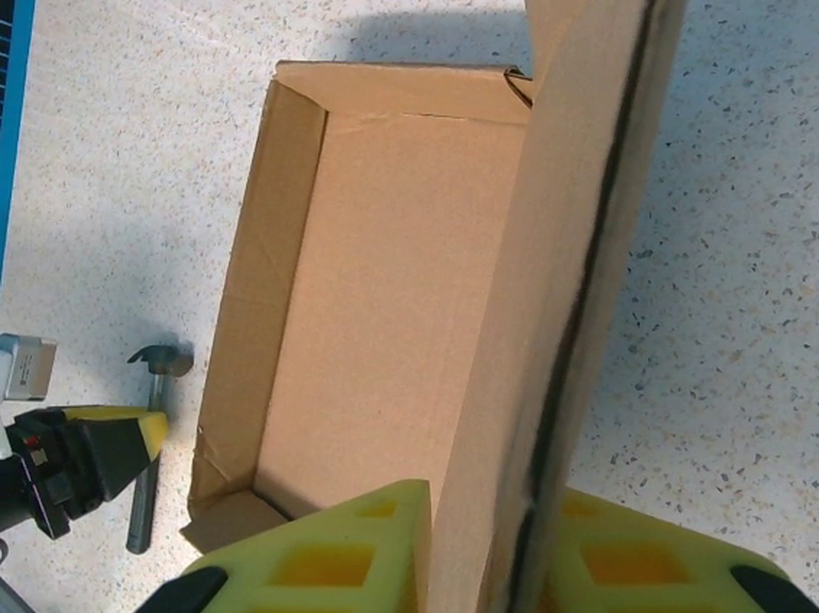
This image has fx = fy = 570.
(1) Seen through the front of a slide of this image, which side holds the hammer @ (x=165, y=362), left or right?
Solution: left
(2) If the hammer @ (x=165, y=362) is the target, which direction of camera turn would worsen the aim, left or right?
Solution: right
